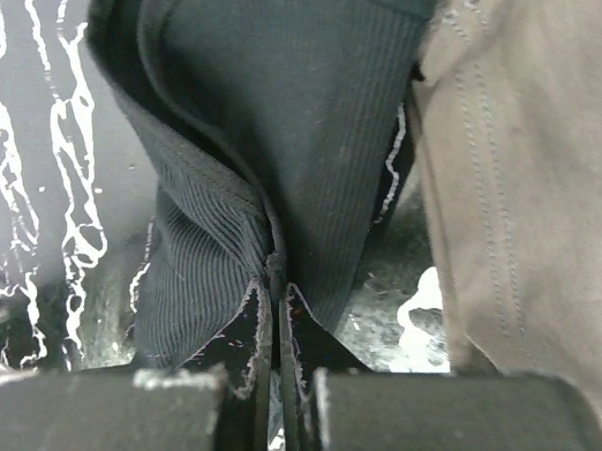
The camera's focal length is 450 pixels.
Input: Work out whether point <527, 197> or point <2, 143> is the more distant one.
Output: Point <2, 143>
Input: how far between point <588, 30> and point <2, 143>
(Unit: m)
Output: 0.236 m
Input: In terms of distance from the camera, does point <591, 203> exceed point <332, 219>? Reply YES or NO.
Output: NO
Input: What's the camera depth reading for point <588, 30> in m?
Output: 0.104 m
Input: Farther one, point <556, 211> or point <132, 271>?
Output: Point <132, 271>
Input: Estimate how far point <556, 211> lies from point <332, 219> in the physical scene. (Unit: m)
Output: 0.058 m
